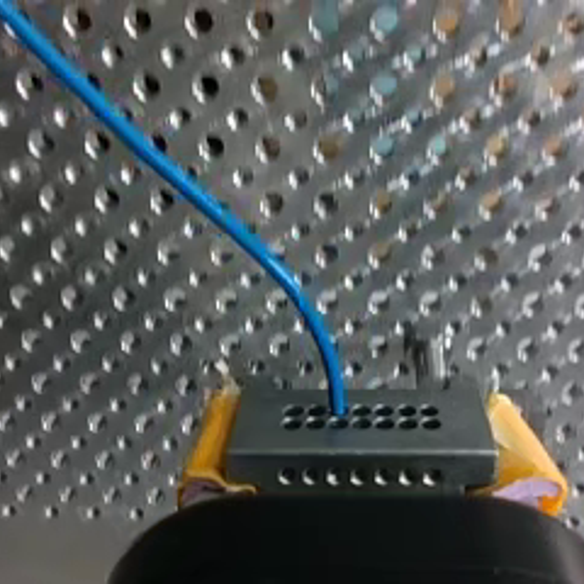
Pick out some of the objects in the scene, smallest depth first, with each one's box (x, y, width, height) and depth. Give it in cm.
small metal part: [226, 384, 270, 110], 11.3 cm
small metal part: [404, 326, 44, 63], 30.2 cm

